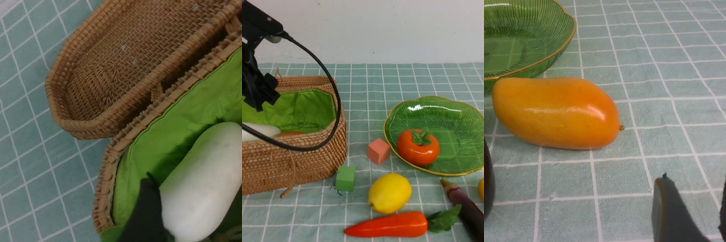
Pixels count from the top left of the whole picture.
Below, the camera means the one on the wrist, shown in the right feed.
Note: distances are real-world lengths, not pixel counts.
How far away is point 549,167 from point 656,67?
20.1cm

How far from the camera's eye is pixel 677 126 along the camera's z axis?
318 mm

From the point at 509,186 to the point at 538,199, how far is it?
0.029 meters

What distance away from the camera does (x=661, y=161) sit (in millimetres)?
282

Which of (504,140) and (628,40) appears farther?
(628,40)

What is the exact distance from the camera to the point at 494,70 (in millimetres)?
383

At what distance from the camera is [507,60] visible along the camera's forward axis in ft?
1.316

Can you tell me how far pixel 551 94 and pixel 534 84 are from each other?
0.023 m

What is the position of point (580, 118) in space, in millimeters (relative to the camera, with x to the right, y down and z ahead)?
(-20, -2, 252)

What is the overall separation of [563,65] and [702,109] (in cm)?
17.8

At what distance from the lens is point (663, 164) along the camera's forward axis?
280 mm

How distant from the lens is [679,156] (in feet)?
0.946

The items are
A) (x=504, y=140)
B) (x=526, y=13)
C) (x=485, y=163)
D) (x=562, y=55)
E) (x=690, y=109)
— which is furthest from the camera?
(x=526, y=13)

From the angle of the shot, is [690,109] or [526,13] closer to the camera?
[690,109]

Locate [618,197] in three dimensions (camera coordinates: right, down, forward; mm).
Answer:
(11, 63, 251)

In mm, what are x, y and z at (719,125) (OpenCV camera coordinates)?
(116, 4, 322)

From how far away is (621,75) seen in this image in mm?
382

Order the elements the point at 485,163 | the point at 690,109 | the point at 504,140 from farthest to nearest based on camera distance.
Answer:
the point at 690,109, the point at 504,140, the point at 485,163

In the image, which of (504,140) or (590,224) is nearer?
(590,224)

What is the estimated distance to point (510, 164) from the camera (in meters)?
0.272

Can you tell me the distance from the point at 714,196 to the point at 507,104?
0.188m

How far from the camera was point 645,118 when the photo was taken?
32.5cm

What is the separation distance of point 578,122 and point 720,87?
198 millimetres
